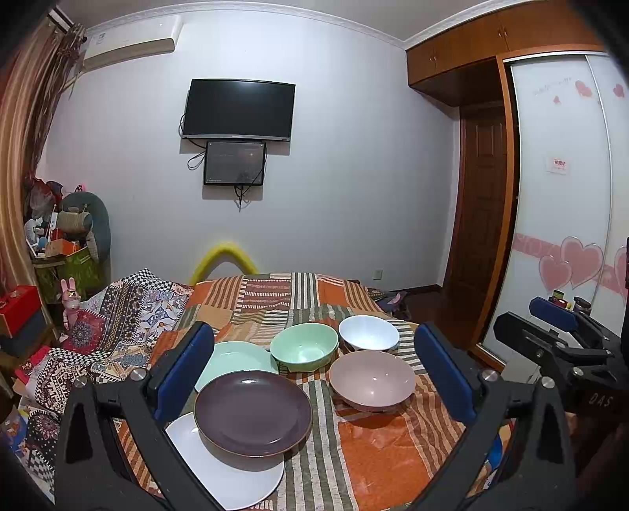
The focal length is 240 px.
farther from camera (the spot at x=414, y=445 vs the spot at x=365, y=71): spot at x=365, y=71
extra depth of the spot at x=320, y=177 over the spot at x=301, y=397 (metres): 1.3
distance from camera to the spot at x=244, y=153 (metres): 1.4
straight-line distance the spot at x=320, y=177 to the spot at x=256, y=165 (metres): 0.5
